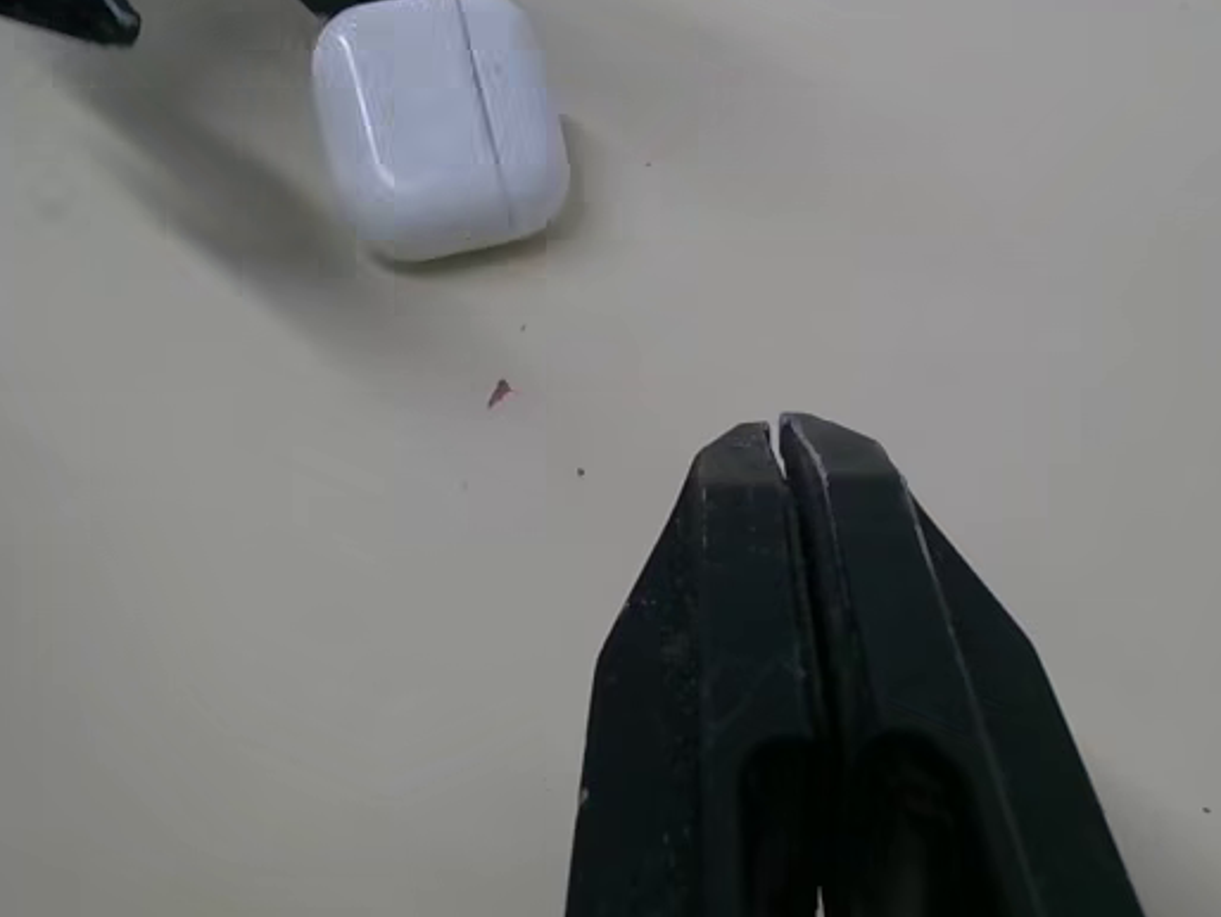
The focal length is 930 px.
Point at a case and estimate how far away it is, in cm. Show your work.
Position in the image: (440, 124)
Edge pixels: (325, 150), (548, 94)
Span in the image = √((548 - 325)² + (150 - 94)²) = 230 px
Real span ≈ 4.6 cm
Distance = focal length × real span / span in the image = 930 × 4.6 / 230 = 18.6 cm
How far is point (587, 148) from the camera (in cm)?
21.7
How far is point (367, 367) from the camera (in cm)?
17.7
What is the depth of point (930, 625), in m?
0.065
